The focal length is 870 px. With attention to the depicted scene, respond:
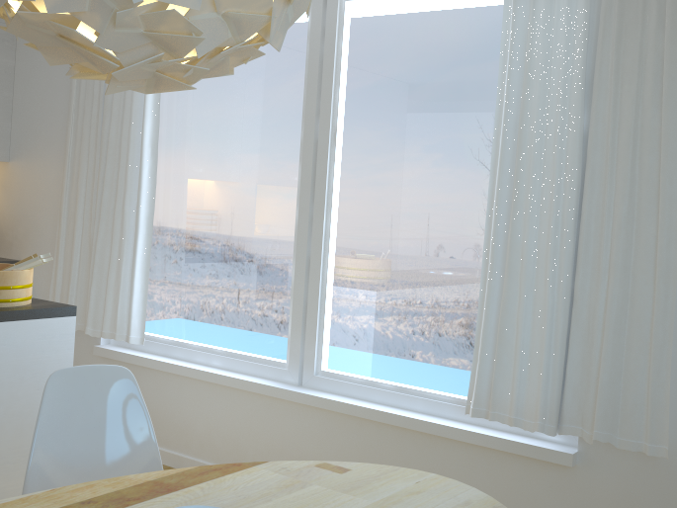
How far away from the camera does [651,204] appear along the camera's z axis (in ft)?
10.3

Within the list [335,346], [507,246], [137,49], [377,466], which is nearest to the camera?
[137,49]

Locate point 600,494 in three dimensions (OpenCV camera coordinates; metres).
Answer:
(0.97, 0.89, 3.33)

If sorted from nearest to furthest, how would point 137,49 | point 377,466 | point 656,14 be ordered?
point 137,49 < point 377,466 < point 656,14

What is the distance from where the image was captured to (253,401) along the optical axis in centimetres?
428

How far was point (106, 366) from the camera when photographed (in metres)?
2.60

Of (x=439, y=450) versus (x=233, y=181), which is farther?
(x=233, y=181)

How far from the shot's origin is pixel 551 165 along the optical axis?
131 inches

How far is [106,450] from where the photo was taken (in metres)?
2.57

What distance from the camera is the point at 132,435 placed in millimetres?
2605

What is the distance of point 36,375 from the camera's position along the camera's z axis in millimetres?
3325

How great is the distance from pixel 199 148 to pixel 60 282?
119cm

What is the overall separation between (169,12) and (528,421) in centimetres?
251

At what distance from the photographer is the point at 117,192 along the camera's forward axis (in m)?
4.68

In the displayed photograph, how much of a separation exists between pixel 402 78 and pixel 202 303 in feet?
5.29

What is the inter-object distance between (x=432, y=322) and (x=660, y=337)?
101 cm

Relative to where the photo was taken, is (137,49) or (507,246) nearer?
(137,49)

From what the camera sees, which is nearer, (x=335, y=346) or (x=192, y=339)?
(x=335, y=346)

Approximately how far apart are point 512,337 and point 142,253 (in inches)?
83.9

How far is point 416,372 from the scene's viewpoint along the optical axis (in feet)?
12.7

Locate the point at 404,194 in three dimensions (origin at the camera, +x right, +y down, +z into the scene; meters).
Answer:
(0.29, -0.27, 3.89)

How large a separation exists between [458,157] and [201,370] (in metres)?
1.69

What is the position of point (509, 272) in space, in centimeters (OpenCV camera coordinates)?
(66, 7, 341)
